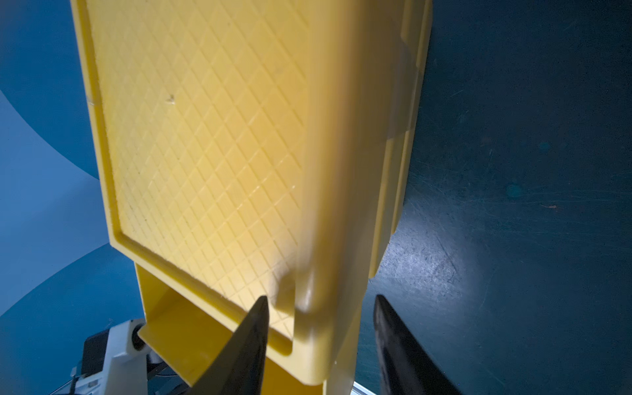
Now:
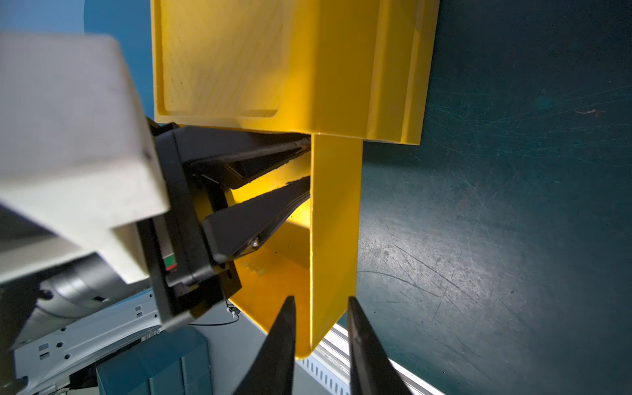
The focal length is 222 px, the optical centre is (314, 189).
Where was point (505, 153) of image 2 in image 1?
[478, 230]
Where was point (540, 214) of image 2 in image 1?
[505, 286]
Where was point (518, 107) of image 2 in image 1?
[492, 191]
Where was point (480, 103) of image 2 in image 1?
[458, 181]
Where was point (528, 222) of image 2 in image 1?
[495, 291]
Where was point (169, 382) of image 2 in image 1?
out of view
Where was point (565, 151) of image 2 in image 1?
[529, 236]
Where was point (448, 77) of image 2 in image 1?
[429, 150]
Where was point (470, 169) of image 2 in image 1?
[447, 239]
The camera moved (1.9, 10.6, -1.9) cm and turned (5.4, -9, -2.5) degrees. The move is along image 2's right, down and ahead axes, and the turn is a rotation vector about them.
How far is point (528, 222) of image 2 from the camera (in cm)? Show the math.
In image 1: (495, 291)
Lens distortion: small
With the camera's turn undone = (495, 291) rotated by (-5.4, 9, 2.5) degrees = (569, 348)
Shift in y = 348 - 222 = 126 px
Pixels from centre = 348 - 189 = 159 px
Depth = (focal length * move down - pixels from centre * move ahead) / shift = (222 * 10.6 - 159 * (-1.9)) / 126 = (2353.2 - (-302.1)) / 126 = 2655.3 / 126 = 21.1 cm
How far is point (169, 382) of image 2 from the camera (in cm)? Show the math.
In image 1: out of view, so can't triangulate
Depth: about 61.1 cm
